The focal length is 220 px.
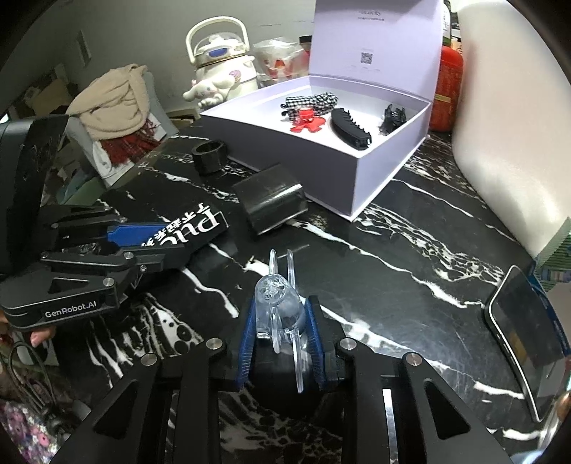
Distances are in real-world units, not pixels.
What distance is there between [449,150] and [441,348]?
27.4 centimetres

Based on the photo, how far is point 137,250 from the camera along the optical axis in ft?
0.40

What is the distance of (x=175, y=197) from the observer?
0.742 feet

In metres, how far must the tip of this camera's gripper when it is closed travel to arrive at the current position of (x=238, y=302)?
0.03

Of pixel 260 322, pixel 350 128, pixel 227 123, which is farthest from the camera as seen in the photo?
pixel 350 128

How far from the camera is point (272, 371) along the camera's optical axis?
0.367ft

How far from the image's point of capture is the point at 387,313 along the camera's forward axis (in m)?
0.12

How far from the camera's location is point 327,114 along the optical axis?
0.30 meters

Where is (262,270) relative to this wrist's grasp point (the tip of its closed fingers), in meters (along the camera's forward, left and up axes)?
(0.026, 0.015, 0.018)

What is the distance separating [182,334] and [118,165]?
2.842ft

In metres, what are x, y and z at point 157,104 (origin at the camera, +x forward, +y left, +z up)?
(0.709, 0.550, 0.614)

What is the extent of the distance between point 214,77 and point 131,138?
2.276 ft

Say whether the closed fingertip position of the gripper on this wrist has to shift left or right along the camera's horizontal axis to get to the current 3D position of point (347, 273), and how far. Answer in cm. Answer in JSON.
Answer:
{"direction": "right", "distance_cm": 4.3}

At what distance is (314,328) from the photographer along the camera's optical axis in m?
0.09

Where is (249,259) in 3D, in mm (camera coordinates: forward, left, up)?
(161, 24, -12)

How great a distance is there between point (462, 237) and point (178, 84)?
1126mm

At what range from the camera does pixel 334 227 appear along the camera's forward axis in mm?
169

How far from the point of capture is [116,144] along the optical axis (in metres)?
0.62

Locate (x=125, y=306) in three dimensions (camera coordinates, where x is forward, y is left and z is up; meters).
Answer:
(0.148, 0.134, -0.054)

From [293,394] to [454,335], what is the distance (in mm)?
110

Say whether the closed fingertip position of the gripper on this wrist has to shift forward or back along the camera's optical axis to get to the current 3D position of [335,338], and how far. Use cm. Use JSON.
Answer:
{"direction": "back", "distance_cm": 5.0}

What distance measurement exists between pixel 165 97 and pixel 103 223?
1120 millimetres

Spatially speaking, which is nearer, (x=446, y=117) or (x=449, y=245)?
(x=449, y=245)

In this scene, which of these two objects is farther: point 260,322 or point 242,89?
point 242,89

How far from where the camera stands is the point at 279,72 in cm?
34.4

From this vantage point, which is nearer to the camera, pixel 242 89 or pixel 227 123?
pixel 227 123

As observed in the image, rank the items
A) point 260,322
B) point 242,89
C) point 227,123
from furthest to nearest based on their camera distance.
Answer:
point 242,89
point 227,123
point 260,322
